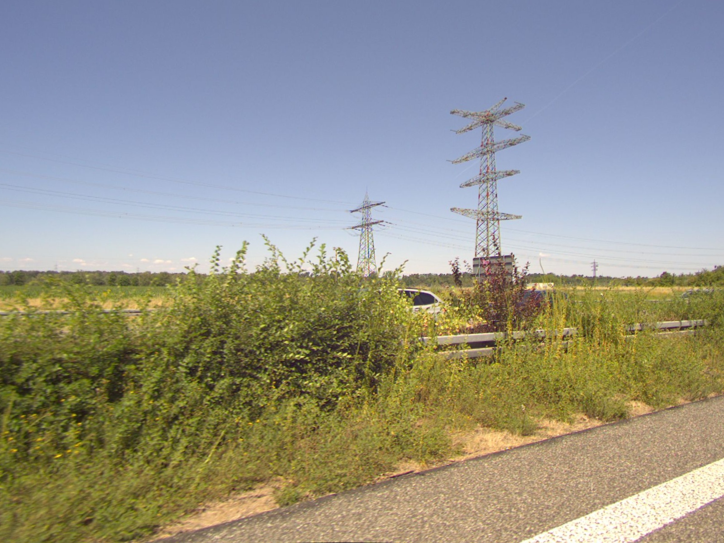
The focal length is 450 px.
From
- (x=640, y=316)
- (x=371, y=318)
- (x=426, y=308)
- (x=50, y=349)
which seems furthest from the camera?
(x=640, y=316)

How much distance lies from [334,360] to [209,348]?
1.33 metres

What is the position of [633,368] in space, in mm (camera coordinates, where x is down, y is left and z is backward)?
(1242, -3609, -6058)

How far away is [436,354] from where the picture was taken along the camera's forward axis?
16.3ft

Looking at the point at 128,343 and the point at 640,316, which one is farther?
the point at 640,316

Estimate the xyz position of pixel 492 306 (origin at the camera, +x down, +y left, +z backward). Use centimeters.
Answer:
(48, -188, -647)

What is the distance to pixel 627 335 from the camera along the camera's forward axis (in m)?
7.14

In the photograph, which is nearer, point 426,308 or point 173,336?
point 173,336

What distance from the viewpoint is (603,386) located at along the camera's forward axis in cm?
508

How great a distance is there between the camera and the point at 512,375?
5794 mm

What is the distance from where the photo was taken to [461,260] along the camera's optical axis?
23.0 ft

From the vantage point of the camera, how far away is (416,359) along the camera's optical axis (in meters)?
5.37

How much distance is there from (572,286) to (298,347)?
5043 millimetres

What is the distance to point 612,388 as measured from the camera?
5.70 m

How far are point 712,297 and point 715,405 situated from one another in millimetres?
5299

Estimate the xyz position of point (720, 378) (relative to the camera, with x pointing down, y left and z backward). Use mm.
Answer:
(1463, -5079, -6486)

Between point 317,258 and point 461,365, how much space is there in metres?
2.48

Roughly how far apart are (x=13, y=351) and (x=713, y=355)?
9.51m

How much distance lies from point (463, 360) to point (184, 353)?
124 inches

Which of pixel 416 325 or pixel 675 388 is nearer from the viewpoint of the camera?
pixel 416 325

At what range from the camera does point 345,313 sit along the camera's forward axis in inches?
188

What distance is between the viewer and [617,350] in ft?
23.6

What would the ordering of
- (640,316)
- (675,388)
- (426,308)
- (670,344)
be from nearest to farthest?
1. (426,308)
2. (675,388)
3. (670,344)
4. (640,316)
